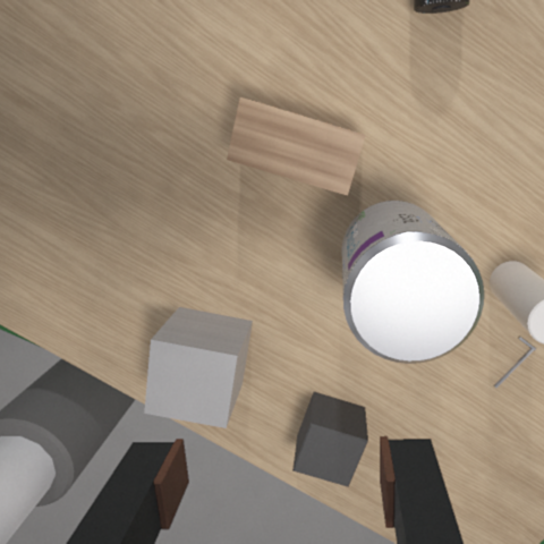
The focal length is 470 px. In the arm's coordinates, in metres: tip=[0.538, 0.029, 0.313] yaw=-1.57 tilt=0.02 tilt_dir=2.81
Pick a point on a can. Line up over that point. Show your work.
Can: pixel (408, 285)
Spot straight below the gripper: (317, 249)
Offset right in the picture ≈ 0.052 m
Offset up in the picture ≈ 0.010 m, after correcting for the viewing angle (in raw pixels, the point is below the landing spot)
Picture right, in the arm's axes = (cos(yaw), sin(yaw)) = (cos(-1.57), sin(-1.57)) = (0.001, -1.000)
Picture up, in the arm's axes = (-sin(yaw), cos(yaw)) = (1.000, 0.001)
Move = offset right · picture right + offset up · picture up = 0.052 · (0.001, -1.000) + 0.010 · (1.000, 0.001) = (0.010, -0.052) m
Goal = tip + move = (0.538, 0.029) + (0.010, -0.052) = (0.548, -0.023) m
Distance to move = √(0.010² + (-0.052)²) = 0.053 m
Already lined up (within 0.02 m)? 0.053 ≥ 0.02, so no
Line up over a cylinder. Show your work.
Cylinder: pixel (535, 303)
Spot straight below the gripper: (317, 249)
Offset right in the picture ≈ 0.133 m
Offset up in the picture ≈ -0.016 m
Picture right, in the arm's axes = (cos(yaw), sin(yaw)) = (cos(-1.57), sin(-1.57)) = (0.001, -1.000)
Picture up, in the arm's axes = (-sin(yaw), cos(yaw)) = (1.000, 0.001)
Move = offset right · picture right + offset up · picture up = 0.133 · (0.001, -1.000) + (-0.016) · (1.000, 0.001) = (-0.016, -0.133) m
Goal = tip + move = (0.538, 0.029) + (-0.016, -0.133) = (0.522, -0.104) m
Distance to move = √((-0.016)² + (-0.133)²) = 0.134 m
Already lined up (within 0.02 m)? 0.134 ≥ 0.02, so no
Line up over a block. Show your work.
Block: pixel (295, 146)
Spot straight below the gripper: (317, 249)
Offset right in the picture ≈ -0.009 m
Offset up in the picture ≈ 0.076 m
Picture right, in the arm's axes = (cos(yaw), sin(yaw)) = (cos(-1.57), sin(-1.57)) = (0.001, -1.000)
Picture up, in the arm's axes = (-sin(yaw), cos(yaw)) = (1.000, 0.001)
Move = offset right · picture right + offset up · picture up = -0.009 · (0.001, -1.000) + 0.076 · (1.000, 0.001) = (0.076, 0.009) m
Goal = tip + move = (0.538, 0.029) + (0.076, 0.009) = (0.614, 0.038) m
Distance to move = √(0.076² + 0.009²) = 0.077 m
Already lined up (within 0.02 m)? 0.077 ≥ 0.02, so no
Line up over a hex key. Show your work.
Hex key: pixel (519, 362)
Spot straight below the gripper: (317, 249)
Offset right in the picture ≈ 0.158 m
Offset up in the picture ≈ -0.094 m
Picture right, in the arm's axes = (cos(yaw), sin(yaw)) = (cos(-1.57), sin(-1.57)) = (0.001, -1.000)
Picture up, in the arm's axes = (-sin(yaw), cos(yaw)) = (1.000, 0.001)
Move = offset right · picture right + offset up · picture up = 0.158 · (0.001, -1.000) + (-0.094) · (1.000, 0.001) = (-0.094, -0.158) m
Goal = tip + move = (0.538, 0.029) + (-0.094, -0.158) = (0.444, -0.129) m
Distance to move = √((-0.094)² + (-0.158)²) = 0.184 m
Already lined up (within 0.02 m)? 0.184 ≥ 0.02, so no
